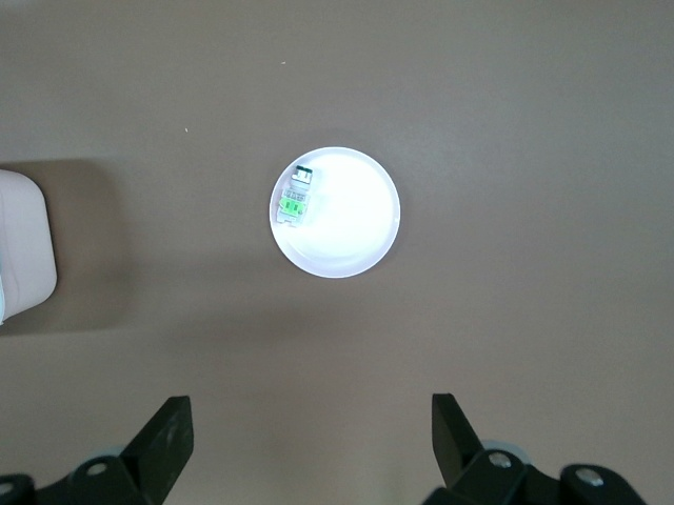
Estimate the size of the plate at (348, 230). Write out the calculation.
Physical span: about 18.3 cm
Edges: (334, 147), (334, 277)
Apparent span = 277 - 147 = 130 px
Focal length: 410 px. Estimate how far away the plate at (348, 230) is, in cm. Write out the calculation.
Depth = focal length * physical span / apparent span = 410 * 18.3 / 130 = 57.7 cm
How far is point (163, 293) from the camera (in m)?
0.613
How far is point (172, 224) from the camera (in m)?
0.599
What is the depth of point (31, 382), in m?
0.636
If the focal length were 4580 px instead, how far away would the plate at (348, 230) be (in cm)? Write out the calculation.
Depth = focal length * physical span / apparent span = 4580 * 18.3 / 130 = 644.7 cm
